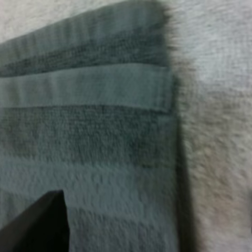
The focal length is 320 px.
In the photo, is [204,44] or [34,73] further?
[34,73]

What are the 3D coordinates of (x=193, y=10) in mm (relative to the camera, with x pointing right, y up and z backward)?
(26, 45, -126)

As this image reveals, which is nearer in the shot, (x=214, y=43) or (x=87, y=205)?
(x=214, y=43)

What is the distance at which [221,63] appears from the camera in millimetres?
121

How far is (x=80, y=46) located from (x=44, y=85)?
30 millimetres

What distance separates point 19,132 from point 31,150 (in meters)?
0.013

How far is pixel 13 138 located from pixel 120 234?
0.276 feet

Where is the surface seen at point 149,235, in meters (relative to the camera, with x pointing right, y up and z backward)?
(0.010, -0.045, -0.132)

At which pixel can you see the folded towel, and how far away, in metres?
[75, 132], 0.153 metres

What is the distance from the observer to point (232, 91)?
120 mm

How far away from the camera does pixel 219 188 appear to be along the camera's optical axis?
0.129 meters

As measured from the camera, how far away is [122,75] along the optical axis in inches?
5.30

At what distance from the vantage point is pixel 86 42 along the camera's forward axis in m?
0.144

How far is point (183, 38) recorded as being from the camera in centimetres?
13.0

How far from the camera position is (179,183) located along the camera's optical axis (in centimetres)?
12.6

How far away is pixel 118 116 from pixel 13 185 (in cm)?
8.8

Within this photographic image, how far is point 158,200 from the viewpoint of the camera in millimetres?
129
